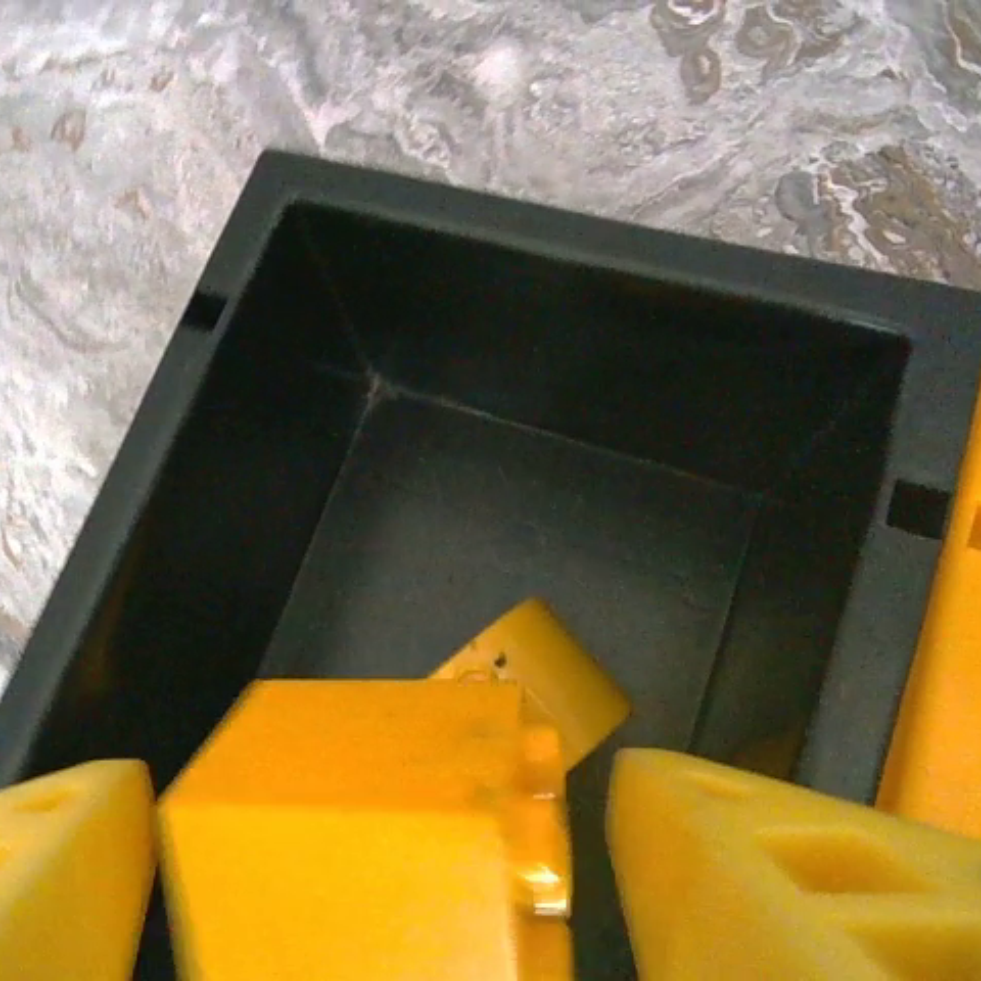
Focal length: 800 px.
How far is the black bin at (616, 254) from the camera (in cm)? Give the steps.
Actual size ~ 11.9 cm
Edge pixels: (109, 473), (916, 636)
Size in the image = sqrt((916 - 109)**2 + (636 - 473)**2) = 823 px
Depth = focal length * actual size / size in the image = 800 * 11.9 / 823 = 11.6 cm
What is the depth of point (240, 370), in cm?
14.4
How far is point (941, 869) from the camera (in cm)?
6.3
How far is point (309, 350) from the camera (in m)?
0.167
